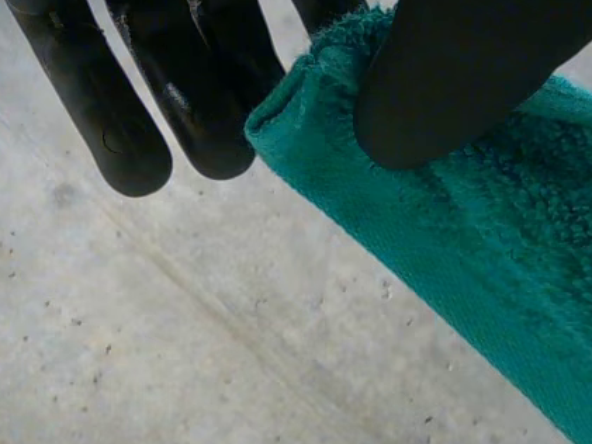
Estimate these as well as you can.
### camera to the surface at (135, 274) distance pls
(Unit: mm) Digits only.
799

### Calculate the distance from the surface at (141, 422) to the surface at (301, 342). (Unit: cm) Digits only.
22.5

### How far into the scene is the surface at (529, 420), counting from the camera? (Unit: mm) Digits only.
702

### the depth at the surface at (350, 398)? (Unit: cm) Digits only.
71.5

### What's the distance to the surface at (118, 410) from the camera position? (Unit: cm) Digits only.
70.4

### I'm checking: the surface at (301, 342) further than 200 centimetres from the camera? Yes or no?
no

